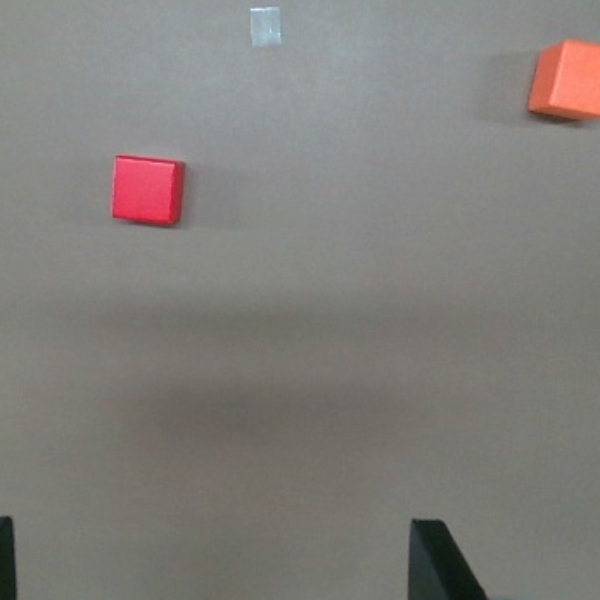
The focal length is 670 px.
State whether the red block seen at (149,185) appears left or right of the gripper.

Easy: left.

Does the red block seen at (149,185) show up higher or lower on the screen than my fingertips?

The red block seen at (149,185) is higher in the image.

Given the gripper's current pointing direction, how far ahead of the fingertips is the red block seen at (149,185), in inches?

Approximately 14 in.

